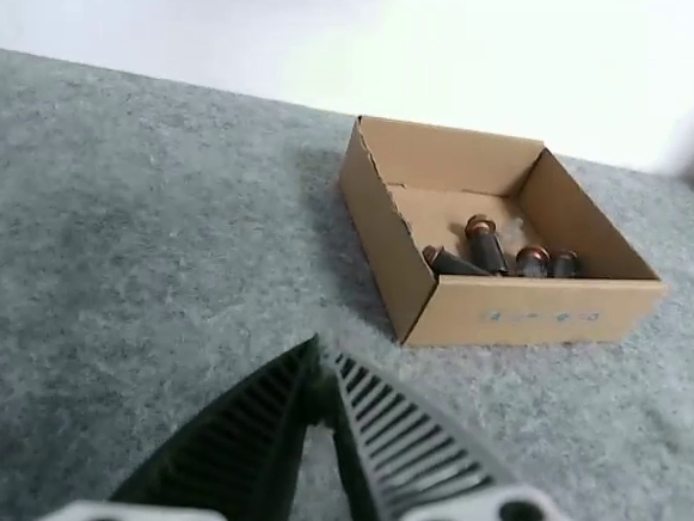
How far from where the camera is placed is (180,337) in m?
0.244

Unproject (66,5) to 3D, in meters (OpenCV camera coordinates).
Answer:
(-0.192, -0.175, 0.374)

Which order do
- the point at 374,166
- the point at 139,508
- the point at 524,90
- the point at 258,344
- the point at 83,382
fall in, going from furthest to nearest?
the point at 524,90, the point at 374,166, the point at 258,344, the point at 83,382, the point at 139,508

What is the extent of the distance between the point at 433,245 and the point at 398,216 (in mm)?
76

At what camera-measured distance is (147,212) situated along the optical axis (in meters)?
0.300

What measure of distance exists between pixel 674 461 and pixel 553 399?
6.6cm

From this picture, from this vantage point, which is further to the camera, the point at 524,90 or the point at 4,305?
the point at 524,90

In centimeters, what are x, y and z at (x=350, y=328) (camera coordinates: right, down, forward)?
(0.2, 3.5, 27.8)

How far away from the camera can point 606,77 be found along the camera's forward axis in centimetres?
47.0

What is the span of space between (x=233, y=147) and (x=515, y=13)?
244mm

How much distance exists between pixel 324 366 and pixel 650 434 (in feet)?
0.781

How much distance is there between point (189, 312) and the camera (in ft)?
0.840

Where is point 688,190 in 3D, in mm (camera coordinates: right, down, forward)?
(339, -69, 536)

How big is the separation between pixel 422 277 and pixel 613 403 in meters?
0.131

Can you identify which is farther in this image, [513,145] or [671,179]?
[671,179]

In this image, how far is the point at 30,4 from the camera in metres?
0.369

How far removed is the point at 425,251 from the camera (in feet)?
1.039

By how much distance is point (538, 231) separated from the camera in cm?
40.2

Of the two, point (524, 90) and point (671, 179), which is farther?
point (671, 179)

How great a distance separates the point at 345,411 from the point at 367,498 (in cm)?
2.1

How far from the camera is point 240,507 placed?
0.081m

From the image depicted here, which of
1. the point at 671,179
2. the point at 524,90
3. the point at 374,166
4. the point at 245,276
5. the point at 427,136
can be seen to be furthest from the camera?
the point at 671,179

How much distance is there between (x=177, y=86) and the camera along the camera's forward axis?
16.22 inches
